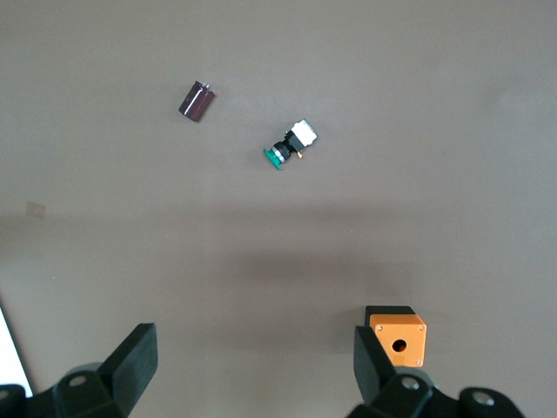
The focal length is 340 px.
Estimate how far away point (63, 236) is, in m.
0.548
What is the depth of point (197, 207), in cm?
53.7
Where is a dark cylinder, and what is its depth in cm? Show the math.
Location: (196, 102)
Endpoints: (187, 116), (207, 85)
Size in the image = √((207 - 187)² + (116 - 85)²) = 37 px
Actual size ≈ 5.4 cm
Distance from the camera = focal length × actual size / size in the image = 340 × 5.4 / 37 = 49.6 cm
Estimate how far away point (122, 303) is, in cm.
56.8
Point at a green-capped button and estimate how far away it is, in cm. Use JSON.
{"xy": [287, 148], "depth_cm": 49.9}
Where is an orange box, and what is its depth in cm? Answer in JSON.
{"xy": [397, 339], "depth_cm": 50.9}
